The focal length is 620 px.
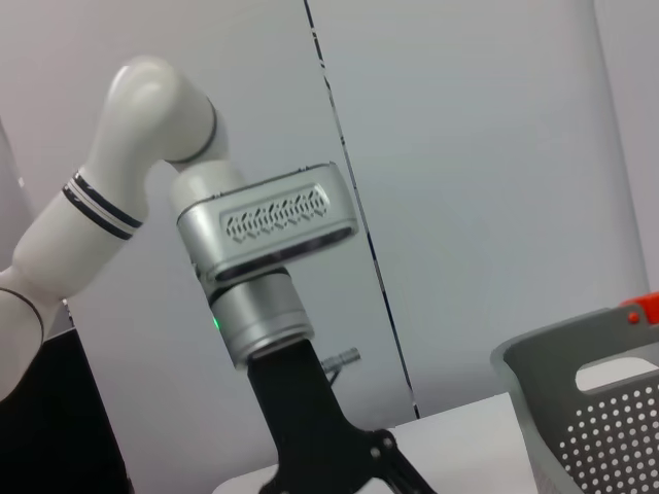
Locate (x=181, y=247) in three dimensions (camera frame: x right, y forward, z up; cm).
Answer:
(-19.7, 79.9, 0.4)

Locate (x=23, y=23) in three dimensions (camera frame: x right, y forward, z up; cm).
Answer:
(-36.9, 74.4, 27.0)

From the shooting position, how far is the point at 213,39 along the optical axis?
758 millimetres

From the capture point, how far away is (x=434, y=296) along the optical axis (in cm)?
84.6

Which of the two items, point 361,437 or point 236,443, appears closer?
point 361,437

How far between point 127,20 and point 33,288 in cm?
39.8

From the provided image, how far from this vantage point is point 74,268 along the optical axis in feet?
1.613

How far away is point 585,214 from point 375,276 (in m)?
0.288

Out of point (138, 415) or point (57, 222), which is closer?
point (57, 222)

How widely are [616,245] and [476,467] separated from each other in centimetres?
36.1

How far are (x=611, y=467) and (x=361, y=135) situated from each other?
0.469 m

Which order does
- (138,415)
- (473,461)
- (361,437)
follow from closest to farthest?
(361,437) < (473,461) < (138,415)

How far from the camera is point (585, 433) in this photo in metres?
0.506

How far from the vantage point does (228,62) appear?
2.507 feet

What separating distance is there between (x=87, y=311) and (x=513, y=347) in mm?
555

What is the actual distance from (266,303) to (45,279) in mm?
190

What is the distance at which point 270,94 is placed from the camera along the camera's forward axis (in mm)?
775

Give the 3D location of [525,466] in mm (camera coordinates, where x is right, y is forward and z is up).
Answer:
(201, 666, -229)

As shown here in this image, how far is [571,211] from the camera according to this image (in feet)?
2.718

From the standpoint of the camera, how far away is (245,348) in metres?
0.418

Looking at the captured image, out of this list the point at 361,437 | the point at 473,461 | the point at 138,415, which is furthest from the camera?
the point at 138,415

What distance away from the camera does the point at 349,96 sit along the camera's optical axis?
0.780 metres

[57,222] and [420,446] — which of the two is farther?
[420,446]
